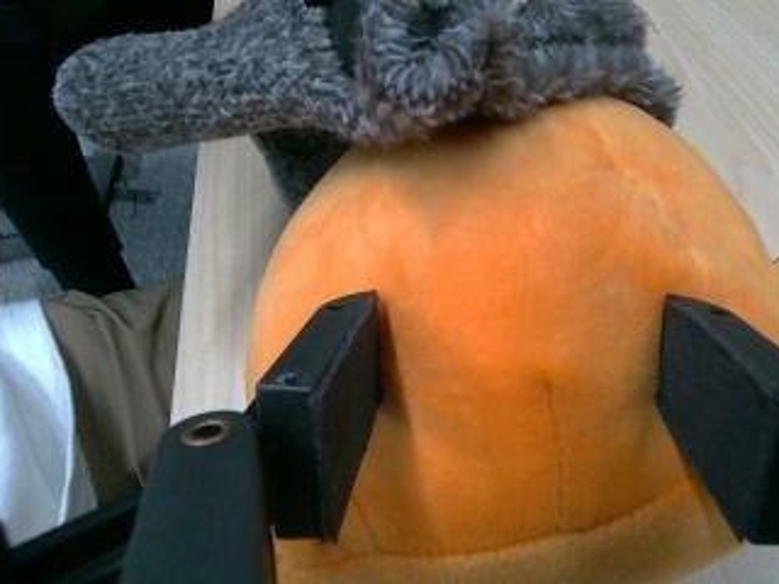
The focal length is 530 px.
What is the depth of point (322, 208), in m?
0.107
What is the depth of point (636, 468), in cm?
9.1
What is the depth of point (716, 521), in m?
0.093
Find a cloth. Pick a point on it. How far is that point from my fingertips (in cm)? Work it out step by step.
Where the fingertips would meet: at (509, 322), depth ≈ 11.2 cm
Cloth: at (317, 59), depth ≈ 10.9 cm
Forward = object depth - fingertip depth = 10.9 - 11.2 = -0.3 cm
Right of the fingertips ≈ -4.0 cm
Down from the fingertips ≈ -5.4 cm
Straight-line distance = sqrt(forward^2 + right^2 + down^2) = sqrt((-0.3)^2 + (-4.0)^2 + (-5.4)^2) = 6.7 cm
